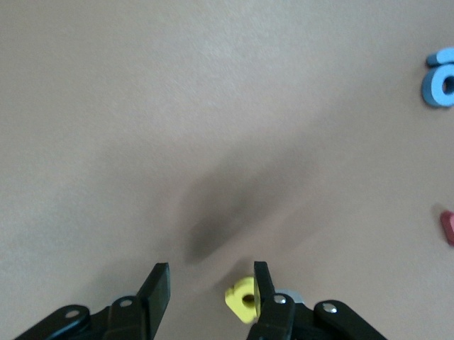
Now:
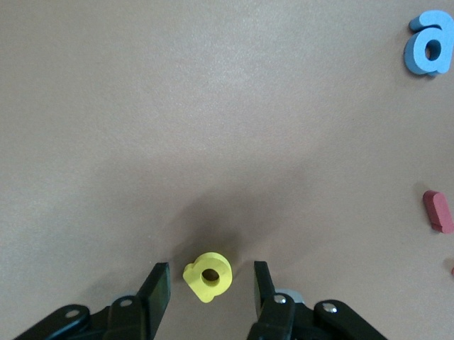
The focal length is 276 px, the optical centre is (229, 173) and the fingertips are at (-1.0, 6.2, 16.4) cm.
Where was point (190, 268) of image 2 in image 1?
[231, 295]
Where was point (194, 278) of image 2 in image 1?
[236, 303]
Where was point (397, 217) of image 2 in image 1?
[413, 232]
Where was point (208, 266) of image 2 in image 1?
[247, 292]
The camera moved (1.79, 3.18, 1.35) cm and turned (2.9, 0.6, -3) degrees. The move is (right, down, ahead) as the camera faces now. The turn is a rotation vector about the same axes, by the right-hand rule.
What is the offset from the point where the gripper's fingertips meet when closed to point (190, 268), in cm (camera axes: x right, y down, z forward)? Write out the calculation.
Same point in image 1: (231, 295)
Lens distortion: small
With the camera's turn undone = (231, 295) rotated by (-2.9, -0.6, 3) degrees = (221, 312)
Shift in y = 312 − 268 = 44 px
Pixels from centre = 312 − 173 = 139 px
Depth = (focal length × move down − pixels from centre × move ahead) / shift = (276 × 3.18 − 139 × 1.35) / 44 = (877.68 − 187.65) / 44 = 690.03 / 44 = 15.7 cm
Right of the camera = (x − centre x) × depth / focal length = (190 − 229) × 15.7 / 276 = -2.2 cm
Down from the camera = (y − centre y) × depth / focal length = (268 − 173) × 15.7 / 276 = 5.4 cm
Offset = (right, down, depth) − fingertips = (-2.2, 5.4, 15.7) − (-1.0, 6.2, 16.4) = (-1.2, -0.8, -0.7) cm
Would closing now pinch that exact spot? yes
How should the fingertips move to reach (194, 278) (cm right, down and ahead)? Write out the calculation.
Same point in image 1: (236, 303)
Lens distortion: small
With the camera's turn undone = (236, 303) rotated by (-2.9, -0.6, 3) degrees = (226, 321)
Shift in y = 321 − 278 = 43 px
Pixels from centre = 321 − 173 = 148 px
Depth = (focal length × move down − pixels from centre × move ahead) / shift = (276 × 3.18 − 148 × 1.35) / 43 = (877.68 − 199.8) / 43 = 677.88 / 43 = 15.8 cm
Right of the camera = (x − centre x) × depth / focal length = (194 − 229) × 15.8 / 276 = -2.0 cm
Down from the camera = (y − centre y) × depth / focal length = (278 − 173) × 15.8 / 276 = 6.0 cm
Offset = (right, down, depth) − fingertips = (-2.0, 6.0, 15.8) − (-1.0, 6.2, 16.4) = (-1.0, -0.2, -0.6) cm
Would closing now pinch that exact spot? yes
